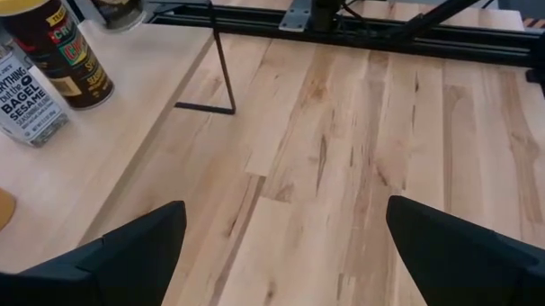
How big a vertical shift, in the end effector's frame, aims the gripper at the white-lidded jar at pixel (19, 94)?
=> Offset is 0.029 m up.
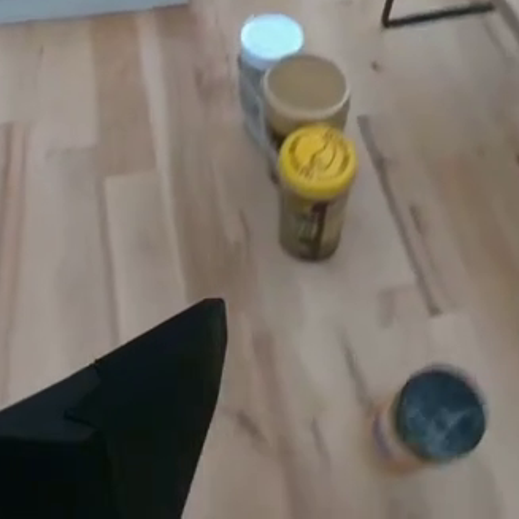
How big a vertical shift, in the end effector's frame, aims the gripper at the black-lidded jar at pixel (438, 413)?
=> Offset is 0.112 m down.
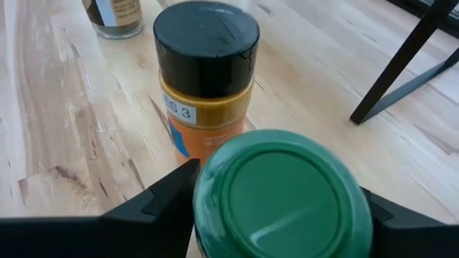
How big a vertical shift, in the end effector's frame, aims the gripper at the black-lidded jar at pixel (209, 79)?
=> Offset is 0.043 m up.
